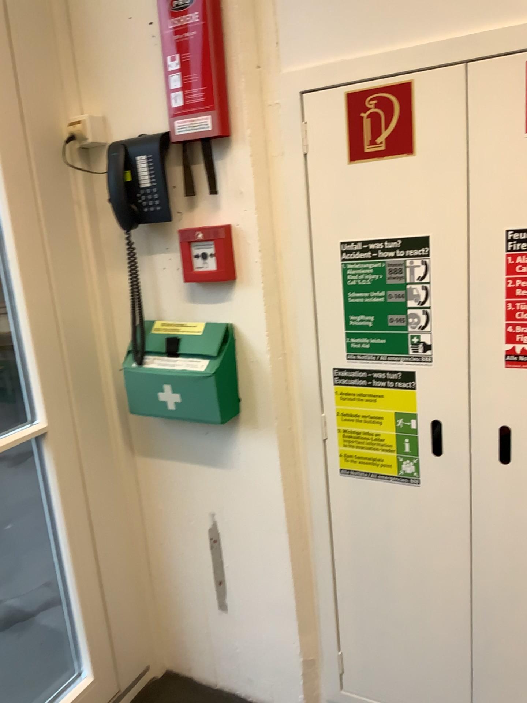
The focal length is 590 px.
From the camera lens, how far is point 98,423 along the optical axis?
1678 millimetres

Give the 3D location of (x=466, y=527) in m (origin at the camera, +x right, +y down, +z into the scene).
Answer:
(0.47, 0.42, 1.35)

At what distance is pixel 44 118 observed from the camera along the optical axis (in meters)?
1.47

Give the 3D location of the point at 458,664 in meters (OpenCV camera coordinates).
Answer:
(0.48, 0.79, 1.44)

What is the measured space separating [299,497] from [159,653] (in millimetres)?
816

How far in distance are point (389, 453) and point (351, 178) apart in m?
0.64

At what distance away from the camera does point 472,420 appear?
1.29m

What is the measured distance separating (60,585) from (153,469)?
0.41 m

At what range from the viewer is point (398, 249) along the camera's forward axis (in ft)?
4.21

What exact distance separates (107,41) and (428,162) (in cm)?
88

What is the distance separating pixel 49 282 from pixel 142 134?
17.5 inches

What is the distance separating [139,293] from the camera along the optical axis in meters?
1.59

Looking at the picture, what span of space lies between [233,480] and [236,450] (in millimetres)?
99

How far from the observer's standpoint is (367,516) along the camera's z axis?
58.0 inches

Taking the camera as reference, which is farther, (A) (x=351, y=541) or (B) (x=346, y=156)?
(A) (x=351, y=541)

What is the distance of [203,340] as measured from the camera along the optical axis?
1.48 m

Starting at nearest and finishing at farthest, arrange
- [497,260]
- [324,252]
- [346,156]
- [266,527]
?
[497,260] → [346,156] → [324,252] → [266,527]

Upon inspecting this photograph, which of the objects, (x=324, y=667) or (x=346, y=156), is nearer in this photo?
(x=346, y=156)

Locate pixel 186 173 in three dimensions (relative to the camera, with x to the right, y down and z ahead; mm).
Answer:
(-185, -418, 1437)

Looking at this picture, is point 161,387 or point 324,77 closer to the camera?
point 324,77

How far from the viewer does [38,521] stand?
86.2 inches

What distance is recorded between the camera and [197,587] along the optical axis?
69.7 inches

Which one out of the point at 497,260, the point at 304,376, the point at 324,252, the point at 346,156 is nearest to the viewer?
the point at 497,260
